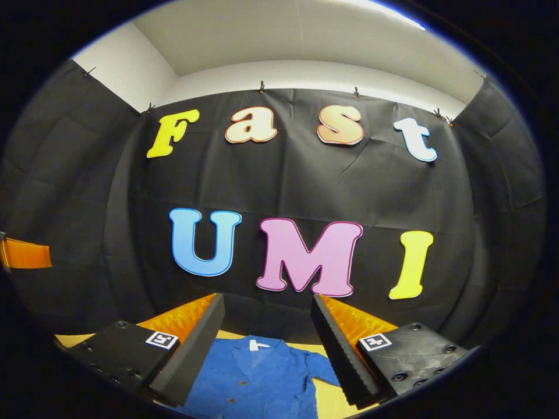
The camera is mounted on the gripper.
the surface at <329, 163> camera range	26.0 in
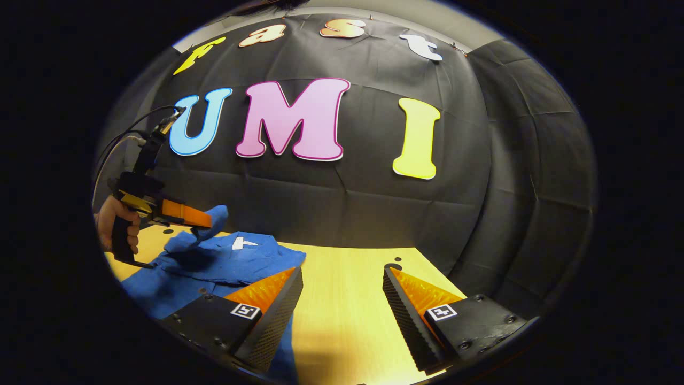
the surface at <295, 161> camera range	18.9 in
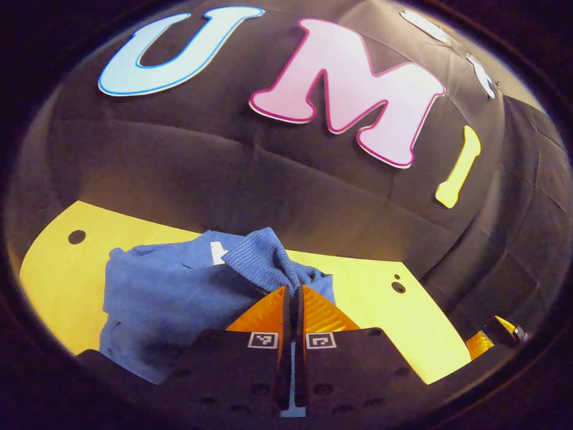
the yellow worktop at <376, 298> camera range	15.8 in
